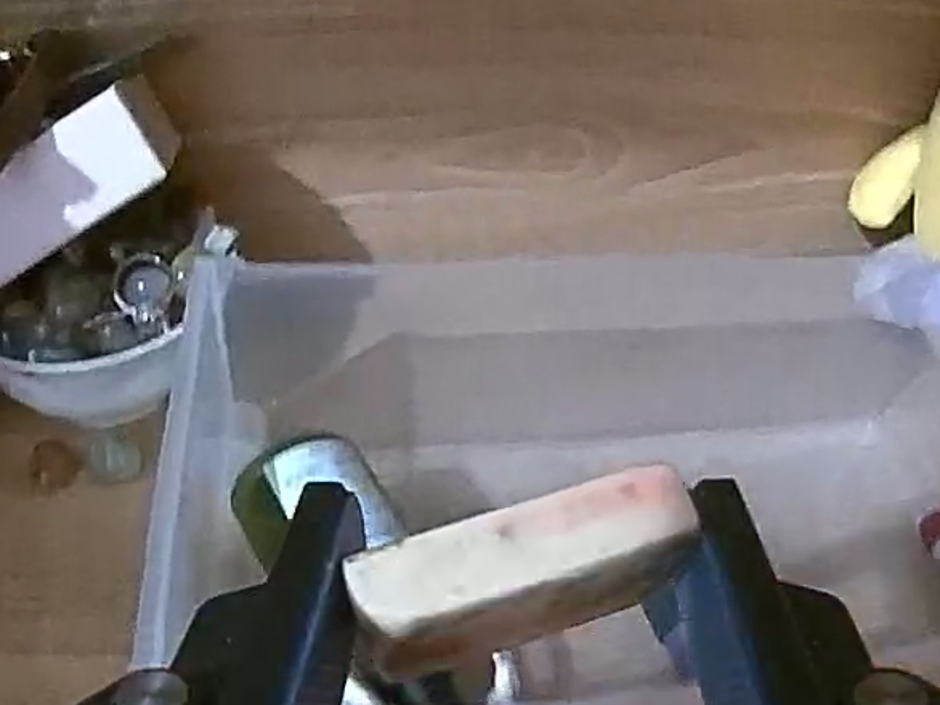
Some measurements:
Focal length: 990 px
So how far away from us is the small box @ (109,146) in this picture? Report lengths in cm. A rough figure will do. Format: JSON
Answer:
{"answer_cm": 29}
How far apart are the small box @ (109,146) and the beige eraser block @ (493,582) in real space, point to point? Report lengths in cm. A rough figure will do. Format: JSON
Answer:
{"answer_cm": 23}
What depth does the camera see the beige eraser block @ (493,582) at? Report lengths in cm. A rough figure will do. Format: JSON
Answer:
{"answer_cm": 10}
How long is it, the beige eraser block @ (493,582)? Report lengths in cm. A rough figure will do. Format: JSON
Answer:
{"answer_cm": 4}
